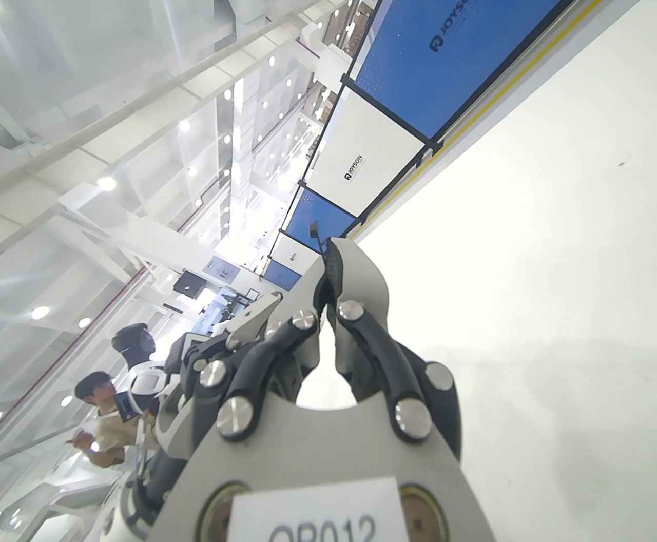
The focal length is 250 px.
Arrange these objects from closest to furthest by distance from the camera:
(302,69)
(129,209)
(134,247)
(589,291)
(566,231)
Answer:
(589,291) < (566,231) < (134,247) < (129,209) < (302,69)

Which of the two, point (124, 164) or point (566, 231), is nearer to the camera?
point (566, 231)

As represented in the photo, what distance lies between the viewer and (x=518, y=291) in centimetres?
20.0

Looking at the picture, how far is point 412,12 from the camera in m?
1.63

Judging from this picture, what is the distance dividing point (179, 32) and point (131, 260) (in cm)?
530.9

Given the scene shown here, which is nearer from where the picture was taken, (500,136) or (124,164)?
(500,136)

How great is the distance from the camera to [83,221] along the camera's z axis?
4178 millimetres

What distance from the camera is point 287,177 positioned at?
7756mm

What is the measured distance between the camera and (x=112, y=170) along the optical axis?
413.8cm

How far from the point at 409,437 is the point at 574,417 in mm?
142

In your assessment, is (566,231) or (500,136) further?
(500,136)

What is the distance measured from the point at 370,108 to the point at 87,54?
5.22 metres

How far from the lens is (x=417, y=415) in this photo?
0.212 feet

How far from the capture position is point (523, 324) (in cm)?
18.3

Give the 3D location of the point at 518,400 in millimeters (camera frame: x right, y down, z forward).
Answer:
(128, 97, 160)

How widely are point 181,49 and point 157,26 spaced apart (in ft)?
1.93

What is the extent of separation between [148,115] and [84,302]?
4755mm

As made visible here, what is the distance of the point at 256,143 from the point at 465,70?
22.778 feet

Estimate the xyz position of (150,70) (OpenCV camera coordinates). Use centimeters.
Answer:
(-377.8, -391.0, 468.4)

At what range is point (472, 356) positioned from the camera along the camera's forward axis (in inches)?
8.14

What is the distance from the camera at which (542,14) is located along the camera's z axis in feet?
4.73

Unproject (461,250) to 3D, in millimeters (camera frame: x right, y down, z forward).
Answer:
(161, -12, 291)

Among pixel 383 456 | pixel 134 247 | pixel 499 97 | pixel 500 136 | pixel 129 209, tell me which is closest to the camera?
pixel 383 456
